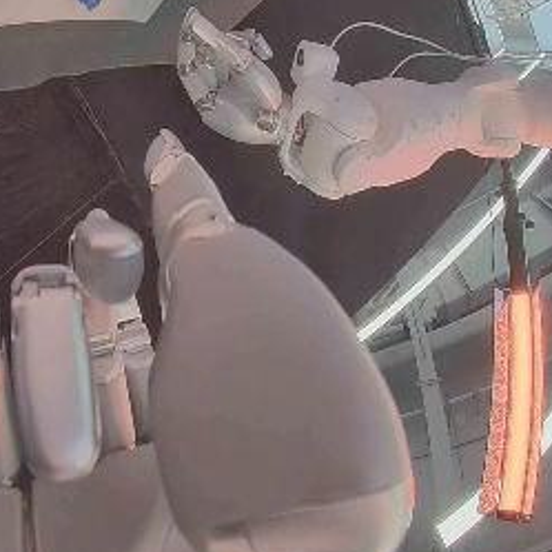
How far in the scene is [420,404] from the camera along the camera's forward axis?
103.04 inches

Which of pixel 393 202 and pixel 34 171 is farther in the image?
pixel 393 202

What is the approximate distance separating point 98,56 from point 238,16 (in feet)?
1.44

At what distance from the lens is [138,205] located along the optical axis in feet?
3.42

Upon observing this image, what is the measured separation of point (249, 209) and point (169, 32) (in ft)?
2.39

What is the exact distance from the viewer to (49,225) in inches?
29.60

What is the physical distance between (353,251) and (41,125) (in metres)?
1.31

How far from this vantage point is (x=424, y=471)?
2.47 metres

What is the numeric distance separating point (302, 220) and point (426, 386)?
75.88 inches

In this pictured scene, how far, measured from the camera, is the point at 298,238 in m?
1.28

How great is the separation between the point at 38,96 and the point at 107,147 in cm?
29.1

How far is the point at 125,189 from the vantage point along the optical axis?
1005 mm

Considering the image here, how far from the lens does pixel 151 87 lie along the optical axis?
0.89m

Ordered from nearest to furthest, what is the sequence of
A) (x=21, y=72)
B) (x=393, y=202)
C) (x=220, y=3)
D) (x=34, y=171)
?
(x=21, y=72)
(x=220, y=3)
(x=34, y=171)
(x=393, y=202)

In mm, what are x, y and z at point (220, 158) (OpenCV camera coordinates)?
(-194, -348, 1060)

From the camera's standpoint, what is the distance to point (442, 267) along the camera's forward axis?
2383 millimetres

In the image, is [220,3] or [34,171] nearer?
[220,3]

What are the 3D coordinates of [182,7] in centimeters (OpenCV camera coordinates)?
(-13.5, -36.7, 41.2)

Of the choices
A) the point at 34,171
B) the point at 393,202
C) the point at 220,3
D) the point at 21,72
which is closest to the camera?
the point at 21,72

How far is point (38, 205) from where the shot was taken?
714mm

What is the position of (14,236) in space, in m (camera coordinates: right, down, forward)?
(-0.756, -0.093, 0.643)

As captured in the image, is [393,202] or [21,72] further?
[393,202]

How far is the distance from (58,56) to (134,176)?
78.1 cm
